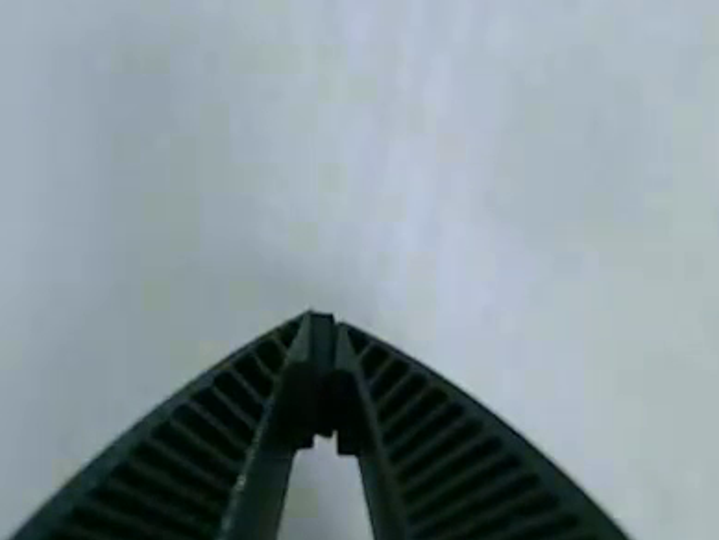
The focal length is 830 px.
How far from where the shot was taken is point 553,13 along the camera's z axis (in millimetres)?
157

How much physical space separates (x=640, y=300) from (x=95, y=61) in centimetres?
12.9

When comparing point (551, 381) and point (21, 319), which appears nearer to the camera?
point (551, 381)

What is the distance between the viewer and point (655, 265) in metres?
0.143

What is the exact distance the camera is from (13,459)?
17.5 cm

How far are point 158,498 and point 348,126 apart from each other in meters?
0.092

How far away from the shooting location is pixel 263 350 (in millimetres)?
122

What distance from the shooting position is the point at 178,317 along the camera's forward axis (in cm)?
17.0

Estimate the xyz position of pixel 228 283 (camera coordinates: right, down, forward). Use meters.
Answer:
(-0.026, 0.003, 0.167)

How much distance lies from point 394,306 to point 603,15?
0.220ft

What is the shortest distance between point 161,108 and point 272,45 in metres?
0.028

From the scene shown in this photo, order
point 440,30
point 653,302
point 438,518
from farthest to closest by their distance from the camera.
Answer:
point 440,30, point 653,302, point 438,518

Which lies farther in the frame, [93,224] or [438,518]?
[93,224]

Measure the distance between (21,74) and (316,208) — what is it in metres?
0.084

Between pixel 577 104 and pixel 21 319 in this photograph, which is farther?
pixel 21 319

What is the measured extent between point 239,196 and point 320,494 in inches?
2.38

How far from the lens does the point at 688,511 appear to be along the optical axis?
0.440 feet

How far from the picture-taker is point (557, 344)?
0.145 m

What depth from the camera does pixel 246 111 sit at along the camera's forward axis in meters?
0.174

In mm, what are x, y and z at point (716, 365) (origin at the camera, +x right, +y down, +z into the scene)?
(58, 16, 137)

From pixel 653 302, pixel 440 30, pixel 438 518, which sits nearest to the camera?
pixel 438 518

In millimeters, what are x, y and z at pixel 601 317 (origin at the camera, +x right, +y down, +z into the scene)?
(42, 8, 144)

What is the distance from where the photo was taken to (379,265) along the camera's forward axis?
15.8cm
